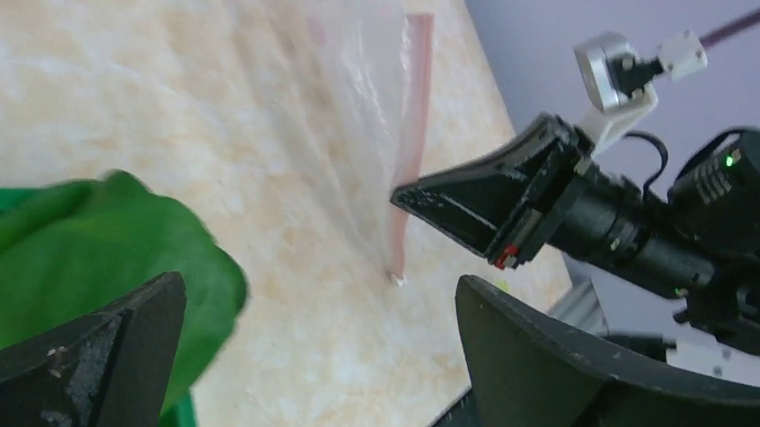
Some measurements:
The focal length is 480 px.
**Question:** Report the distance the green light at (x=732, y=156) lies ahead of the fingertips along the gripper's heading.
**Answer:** The green light at (x=732, y=156) is 11.6 cm ahead.

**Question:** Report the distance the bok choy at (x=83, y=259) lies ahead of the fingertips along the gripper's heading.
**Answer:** The bok choy at (x=83, y=259) is 2.6 cm ahead.

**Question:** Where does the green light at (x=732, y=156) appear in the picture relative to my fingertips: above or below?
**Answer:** In the picture, the green light at (x=732, y=156) is above the fingertips.

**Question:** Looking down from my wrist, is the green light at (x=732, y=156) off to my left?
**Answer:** Nope

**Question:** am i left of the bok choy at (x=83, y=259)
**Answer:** Nope

